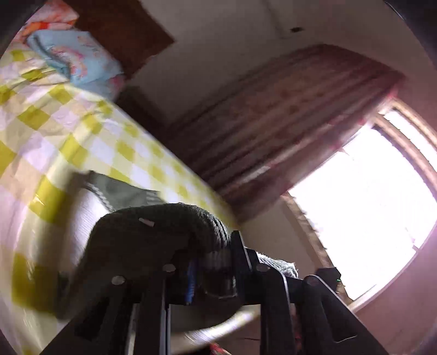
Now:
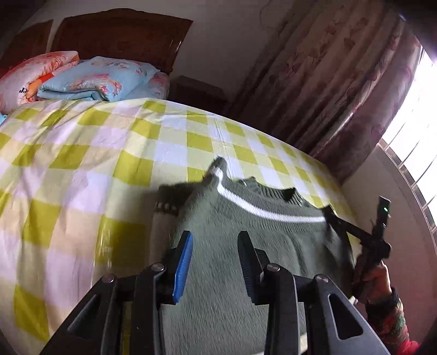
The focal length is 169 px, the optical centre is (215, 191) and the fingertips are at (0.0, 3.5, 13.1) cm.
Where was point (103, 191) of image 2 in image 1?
[49, 157]
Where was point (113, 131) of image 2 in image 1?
[69, 113]
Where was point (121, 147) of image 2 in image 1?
[71, 130]
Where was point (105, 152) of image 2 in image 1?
[60, 129]
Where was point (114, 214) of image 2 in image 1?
[51, 178]
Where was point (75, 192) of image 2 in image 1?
[30, 148]
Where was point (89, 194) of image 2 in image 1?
[39, 155]
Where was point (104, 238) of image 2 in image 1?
[39, 193]
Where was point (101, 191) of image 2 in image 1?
[48, 156]
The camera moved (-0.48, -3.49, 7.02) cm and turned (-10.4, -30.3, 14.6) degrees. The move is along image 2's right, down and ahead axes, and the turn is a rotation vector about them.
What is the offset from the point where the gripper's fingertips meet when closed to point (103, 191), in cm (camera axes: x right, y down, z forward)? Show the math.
In image 1: (49, 157)
Lens distortion: too large to triangulate
Depth by eye ~ 17.5 cm
Right of the camera ~ -13.7 cm
Down from the camera ~ 0.0 cm
Offset = (right, down, depth) - fingertips = (-13.7, 0.0, 17.5) - (0.0, 3.5, 13.1) = (-13.7, -3.5, 4.4) cm
Would the fingertips close on that exact spot? no
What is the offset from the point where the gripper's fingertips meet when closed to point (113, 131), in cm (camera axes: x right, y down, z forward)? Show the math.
In image 1: (69, 113)
Lens distortion: too large to triangulate
Depth by eye ~ 24.2 cm
Right of the camera ~ -17.8 cm
Down from the camera ~ -10.5 cm
Offset = (right, down, depth) - fingertips = (-17.8, -10.5, 24.2) - (0.0, 3.5, 13.1) = (-17.8, -14.0, 11.1) cm
Would the fingertips close on that exact spot? no
